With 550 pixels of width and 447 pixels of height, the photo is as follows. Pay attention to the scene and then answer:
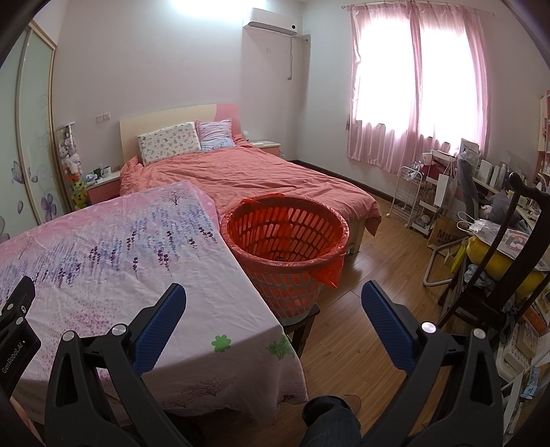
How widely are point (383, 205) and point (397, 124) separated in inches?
36.99

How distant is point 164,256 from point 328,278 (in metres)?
0.29

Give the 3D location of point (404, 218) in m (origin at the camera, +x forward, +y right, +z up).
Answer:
(1.878, 1.320, 0.058)

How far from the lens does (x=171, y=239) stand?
1.180 ft

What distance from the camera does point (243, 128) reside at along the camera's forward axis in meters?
2.60

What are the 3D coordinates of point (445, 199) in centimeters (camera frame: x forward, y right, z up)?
(132.6, 141.0, 19.8)

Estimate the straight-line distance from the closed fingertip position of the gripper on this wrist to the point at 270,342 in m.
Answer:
0.15

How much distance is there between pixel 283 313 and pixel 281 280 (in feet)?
0.47

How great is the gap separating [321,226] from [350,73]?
8.642ft

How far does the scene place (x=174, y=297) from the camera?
9.4cm

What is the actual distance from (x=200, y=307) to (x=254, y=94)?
2.88 metres

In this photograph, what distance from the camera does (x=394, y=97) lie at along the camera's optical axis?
174.1 centimetres

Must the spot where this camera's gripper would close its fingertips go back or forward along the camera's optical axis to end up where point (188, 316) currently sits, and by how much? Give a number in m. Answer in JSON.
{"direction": "forward", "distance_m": 0.100}

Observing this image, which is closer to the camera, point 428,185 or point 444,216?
point 444,216

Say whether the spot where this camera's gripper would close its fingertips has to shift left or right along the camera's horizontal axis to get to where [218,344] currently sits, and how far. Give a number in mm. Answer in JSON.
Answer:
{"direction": "left", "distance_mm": 65}

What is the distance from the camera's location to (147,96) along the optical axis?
1.70m

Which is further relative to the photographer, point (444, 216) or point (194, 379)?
point (444, 216)

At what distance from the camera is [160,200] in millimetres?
502

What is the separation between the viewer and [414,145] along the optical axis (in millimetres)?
1744

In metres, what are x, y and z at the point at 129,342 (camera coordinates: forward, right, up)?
(0.057, -0.056, -0.045)

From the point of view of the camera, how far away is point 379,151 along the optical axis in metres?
2.15

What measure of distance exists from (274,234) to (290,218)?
0.07 m

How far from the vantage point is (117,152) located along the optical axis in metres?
1.75

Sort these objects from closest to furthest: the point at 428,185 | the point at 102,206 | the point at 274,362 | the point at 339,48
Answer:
the point at 274,362
the point at 102,206
the point at 428,185
the point at 339,48

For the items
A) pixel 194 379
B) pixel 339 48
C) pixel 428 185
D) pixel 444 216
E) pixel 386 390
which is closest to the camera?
pixel 194 379

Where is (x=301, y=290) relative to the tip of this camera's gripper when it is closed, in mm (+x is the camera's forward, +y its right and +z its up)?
(268, 50, -94)
